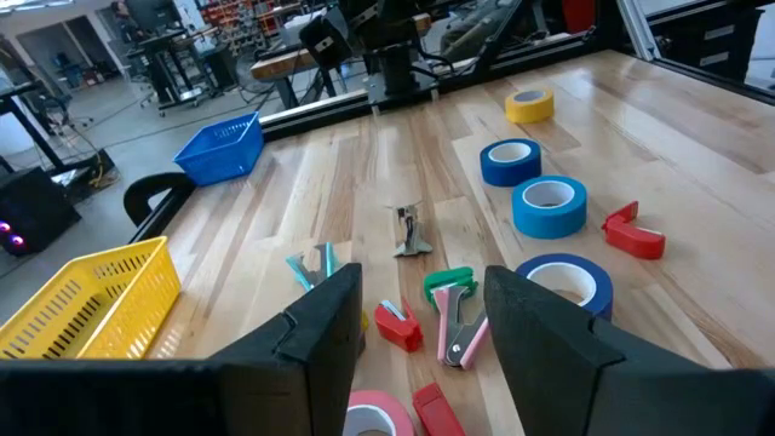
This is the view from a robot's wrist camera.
> With a depth crop keeping only points farther than some threshold, which of the yellow tape at (528, 103) or the blue tape roll at (561, 271) could be kept while the other is removed?
The yellow tape.
> After exchanging the two side halves of this picture, would the right half contain the yellow tape at (528, 103)?
No.
> If this photo were flipped upside down, would the blue tape roll at (561, 271) appear above the yellow tape at (528, 103)?
Yes.
> To keep a napkin apart from the blue tape roll at (561, 271), which side of the photo, right or left, should it be placed on?
Left.
> Which would a tape measure from the camera show a bigger reading for, the yellow tape at (528, 103) or the blue tape roll at (561, 271)?
The yellow tape.
